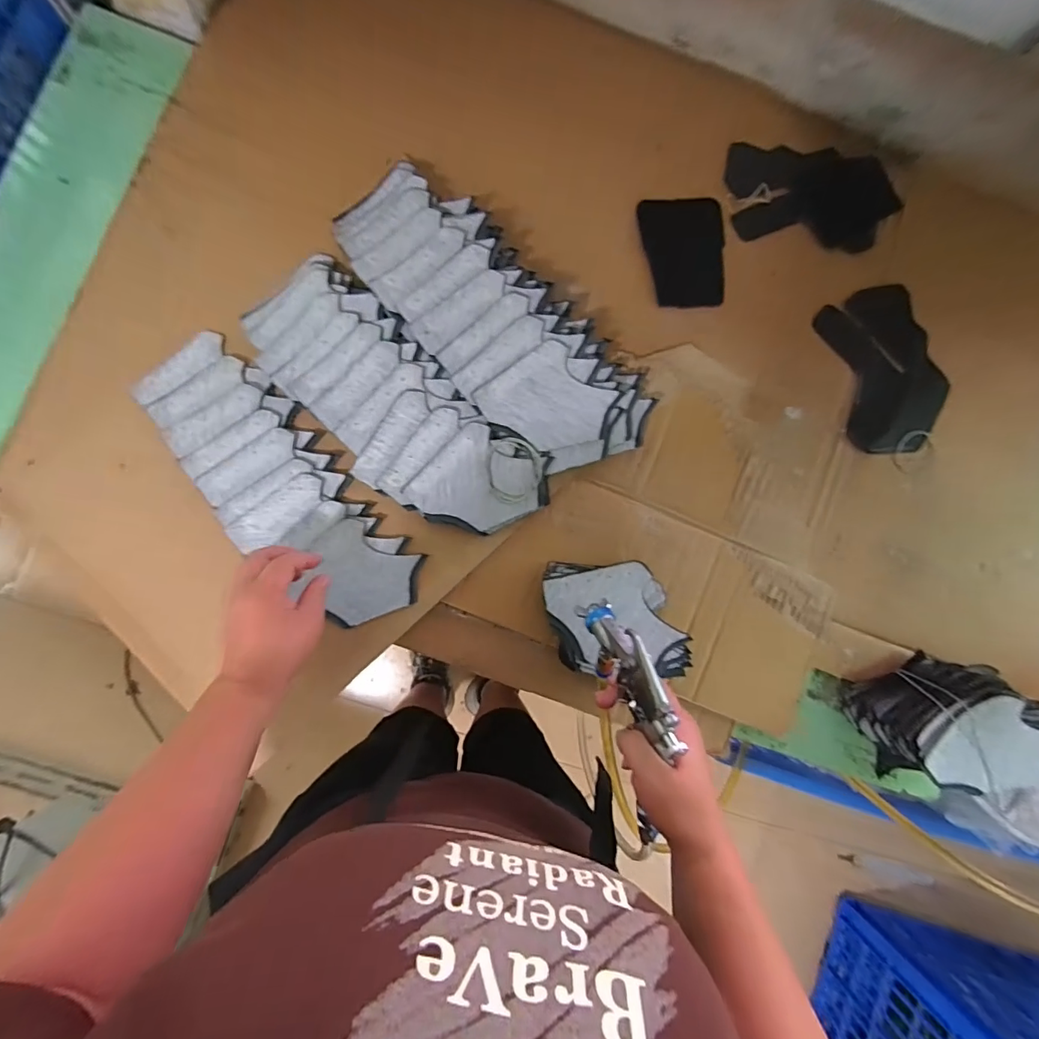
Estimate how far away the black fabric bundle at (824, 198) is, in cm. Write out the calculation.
Edge pixels: (724, 185), (903, 207)
Actual size ≈ 21.6 cm
Size in the image = sqrt((903 - 724)^2 + (207 - 185)^2) = 180 px
Focal length ≈ 480 px
Depth = focal length * actual size / size in the image = 480 * 21.6 / 180 = 57.6 cm
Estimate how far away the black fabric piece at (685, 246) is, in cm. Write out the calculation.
Edge pixels: (679, 198), (679, 309)
Actual size ≈ 12.8 cm
Size in the image = 309 - 198 = 111 px
Depth = focal length * actual size / size in the image = 480 * 12.8 / 111 = 55.4 cm
